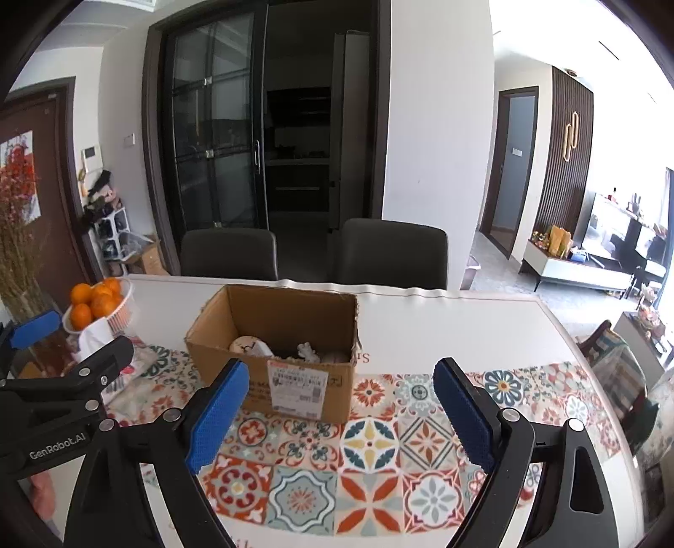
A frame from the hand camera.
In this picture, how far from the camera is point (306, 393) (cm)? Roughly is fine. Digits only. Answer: 33
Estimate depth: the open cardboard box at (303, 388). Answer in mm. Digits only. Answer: 323
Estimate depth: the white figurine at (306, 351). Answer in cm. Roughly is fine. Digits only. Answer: 45
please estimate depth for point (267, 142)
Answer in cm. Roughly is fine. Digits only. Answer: 300
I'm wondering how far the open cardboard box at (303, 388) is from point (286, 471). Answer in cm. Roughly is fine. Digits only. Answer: 14
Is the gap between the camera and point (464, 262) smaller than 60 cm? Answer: no
